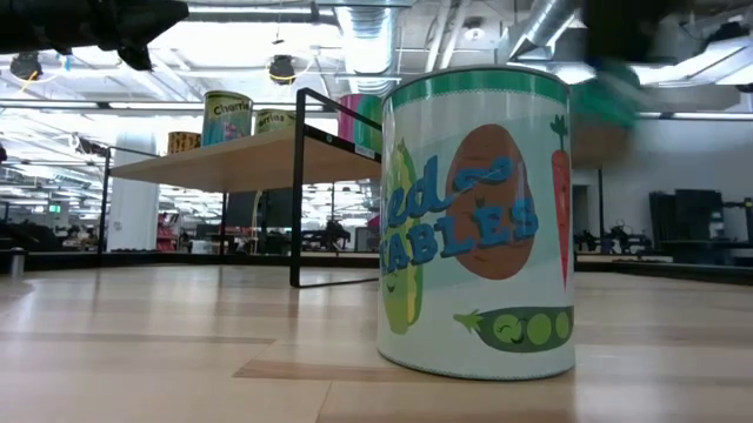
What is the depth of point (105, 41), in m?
0.435
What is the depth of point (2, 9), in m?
0.384
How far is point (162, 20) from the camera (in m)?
0.434
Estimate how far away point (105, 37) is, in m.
0.438
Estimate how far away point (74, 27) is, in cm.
40.5
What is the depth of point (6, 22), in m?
0.387
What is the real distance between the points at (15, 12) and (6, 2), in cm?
1.2
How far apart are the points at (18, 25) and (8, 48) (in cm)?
3.4
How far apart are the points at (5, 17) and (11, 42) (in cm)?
2.6
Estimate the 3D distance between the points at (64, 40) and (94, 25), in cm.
3.5
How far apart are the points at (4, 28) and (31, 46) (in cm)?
2.5
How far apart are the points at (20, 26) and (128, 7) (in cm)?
10.2
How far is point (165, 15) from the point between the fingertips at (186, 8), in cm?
2.7
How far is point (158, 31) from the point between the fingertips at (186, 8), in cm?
4.2
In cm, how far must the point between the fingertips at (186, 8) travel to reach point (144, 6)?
4.3
